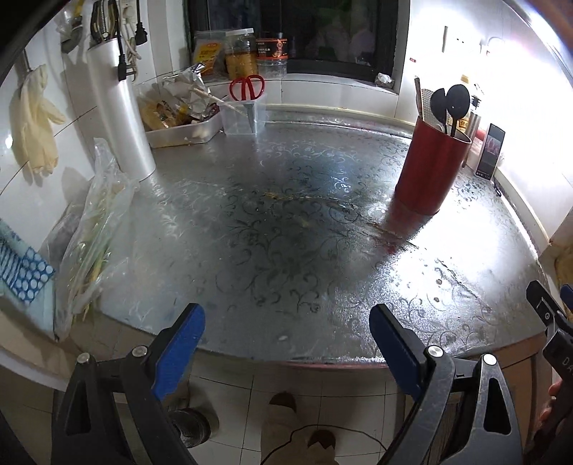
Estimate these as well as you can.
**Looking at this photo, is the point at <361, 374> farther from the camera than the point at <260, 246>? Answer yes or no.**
Yes.

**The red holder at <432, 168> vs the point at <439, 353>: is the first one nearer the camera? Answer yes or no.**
No.

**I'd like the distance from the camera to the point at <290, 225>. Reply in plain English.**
Close to 27.9cm.

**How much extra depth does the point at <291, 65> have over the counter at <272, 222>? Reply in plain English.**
Something like 17.6cm.

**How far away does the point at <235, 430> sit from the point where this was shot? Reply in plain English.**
Its depth is about 67.0cm.

